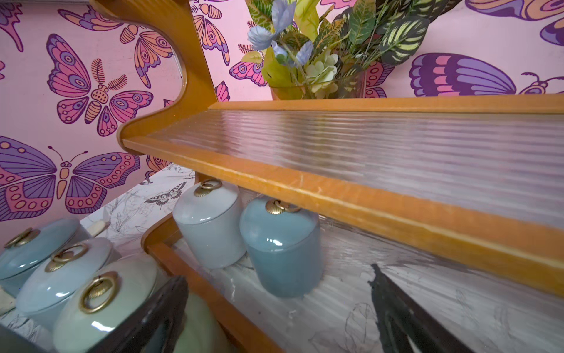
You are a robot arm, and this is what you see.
fingertips—the white canister at 208,209 distance? A rough figure will do.
5 in
how far forward must the claw go to be level with the blue canister at 279,227
A rough figure will do.
3 in
